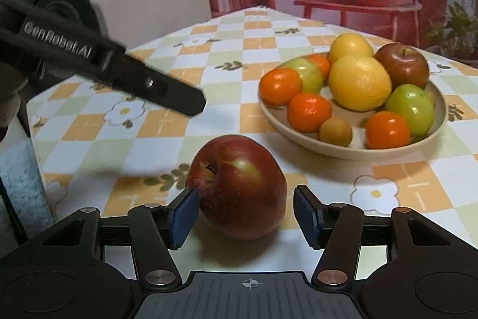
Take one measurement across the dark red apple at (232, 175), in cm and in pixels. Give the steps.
Real span ≈ 5.6 cm
Edge pixels: (210, 140), (268, 233)
Apparent span = √((268 - 210)² + (233 - 140)²) = 110 px
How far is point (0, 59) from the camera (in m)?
0.119
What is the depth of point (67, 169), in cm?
26.0
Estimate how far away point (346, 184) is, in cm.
21.4
